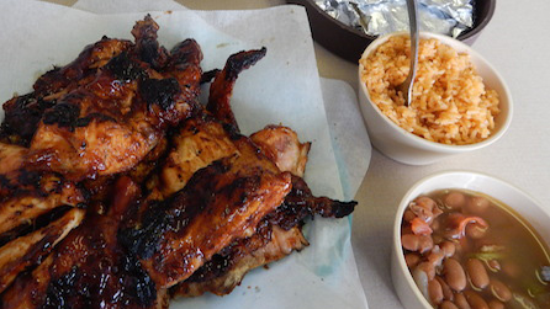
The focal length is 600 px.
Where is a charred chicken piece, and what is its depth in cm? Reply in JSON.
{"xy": [263, 241], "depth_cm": 38.4}
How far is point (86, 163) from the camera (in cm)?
38.2
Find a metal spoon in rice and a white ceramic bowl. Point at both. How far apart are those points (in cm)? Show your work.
Metal spoon in rice: at (411, 26), depth ≈ 46.7 cm
White ceramic bowl: at (416, 143), depth ≈ 42.7 cm
Gap in the image plane ≈ 8.9 cm
Depth gap = 46.7 - 42.7 = 4.0 cm
Total distance = sqrt(gap in the image plane^2 + depth gap^2) = sqrt(8.9^2 + 4.0^2) = 9.8 cm
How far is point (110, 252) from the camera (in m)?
0.37
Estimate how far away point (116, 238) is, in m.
0.37
